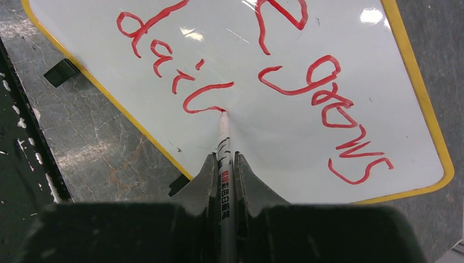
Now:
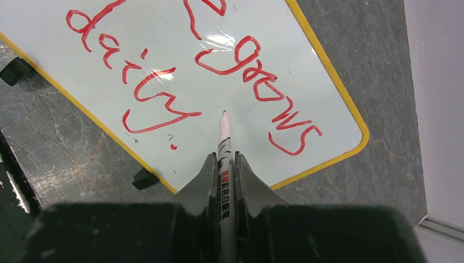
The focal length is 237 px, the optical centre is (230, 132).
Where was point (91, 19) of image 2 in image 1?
[144, 23]
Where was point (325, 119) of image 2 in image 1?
[401, 153]
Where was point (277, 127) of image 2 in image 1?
[340, 155]
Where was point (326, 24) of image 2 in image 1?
hidden
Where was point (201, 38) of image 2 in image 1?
[269, 53]
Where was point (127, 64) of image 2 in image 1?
[179, 74]
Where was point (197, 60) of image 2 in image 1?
[261, 77]
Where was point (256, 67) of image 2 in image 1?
[330, 90]
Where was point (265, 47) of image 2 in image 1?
[346, 70]
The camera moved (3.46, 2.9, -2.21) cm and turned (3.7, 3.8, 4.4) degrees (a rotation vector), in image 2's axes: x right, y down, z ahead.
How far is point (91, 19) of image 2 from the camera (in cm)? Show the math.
In image 1: (144, 23)
Lens distortion: small
Corrected for the turn = (144, 23) rotated by (-3.7, -3.8, -4.4) degrees = (121, 46)
Disparity in x = 121 - 91 = 30 px
Pixels from centre = 121 - 230 = -109 px
Depth = (focal length · move right - pixels from centre · move ahead) / disparity = (237 · 3.46 - (-109) · (-2.21)) / 30 = (820.02 - 240.89) / 30 = 579.13 / 30 = 19.3 cm
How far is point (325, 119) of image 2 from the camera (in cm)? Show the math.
In image 1: (401, 153)
Lens distortion: small
Corrected for the turn = (401, 153) rotated by (-3.7, -3.8, -4.4) degrees = (381, 155)
Disparity in x = 381 - 325 = 56 px
Pixels from centre = 381 - 230 = 151 px
Depth = (focal length · move right - pixels from centre · move ahead) / disparity = (237 · 3.46 - 151 · (-2.21)) / 56 = (820.02 - (-333.71)) / 56 = 1153.73 / 56 = 20.6 cm
